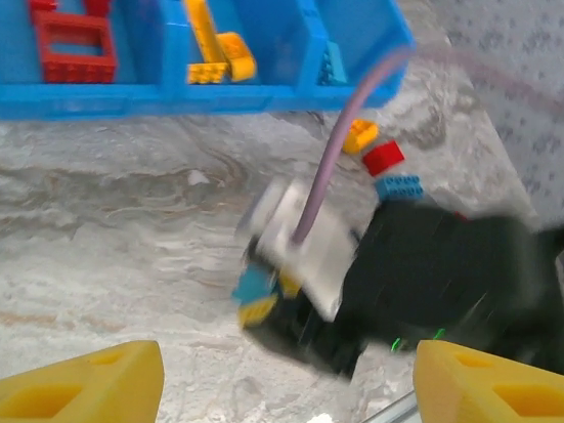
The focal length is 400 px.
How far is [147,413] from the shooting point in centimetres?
8.6

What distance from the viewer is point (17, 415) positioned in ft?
0.214

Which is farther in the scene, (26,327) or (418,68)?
(418,68)

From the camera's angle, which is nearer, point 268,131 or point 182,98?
point 182,98

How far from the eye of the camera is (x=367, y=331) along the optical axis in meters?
0.244

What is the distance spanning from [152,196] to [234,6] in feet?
0.958

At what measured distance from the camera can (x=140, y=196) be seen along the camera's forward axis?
38.8cm

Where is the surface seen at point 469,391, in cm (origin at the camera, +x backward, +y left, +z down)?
(-6.7, -3.1, 3.0)

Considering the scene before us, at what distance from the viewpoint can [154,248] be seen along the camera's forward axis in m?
0.377

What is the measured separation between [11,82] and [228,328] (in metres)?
0.304

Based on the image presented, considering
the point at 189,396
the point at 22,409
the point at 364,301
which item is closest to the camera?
the point at 22,409

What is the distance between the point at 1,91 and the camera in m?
0.310

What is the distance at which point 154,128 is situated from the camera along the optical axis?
0.420 m

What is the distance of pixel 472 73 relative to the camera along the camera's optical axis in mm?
827

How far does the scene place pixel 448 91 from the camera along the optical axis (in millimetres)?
699

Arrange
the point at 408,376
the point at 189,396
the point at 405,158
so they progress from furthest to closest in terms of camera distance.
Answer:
1. the point at 405,158
2. the point at 408,376
3. the point at 189,396

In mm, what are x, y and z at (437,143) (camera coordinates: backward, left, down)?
(-630, -245, -106)

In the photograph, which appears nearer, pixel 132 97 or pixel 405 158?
pixel 132 97

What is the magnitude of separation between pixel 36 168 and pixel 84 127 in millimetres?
61

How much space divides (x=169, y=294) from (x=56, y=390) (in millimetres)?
307

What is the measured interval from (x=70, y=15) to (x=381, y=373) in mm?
484

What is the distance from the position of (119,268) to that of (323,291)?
20.6 cm

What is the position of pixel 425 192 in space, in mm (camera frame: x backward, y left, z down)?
(-578, -206, -28)
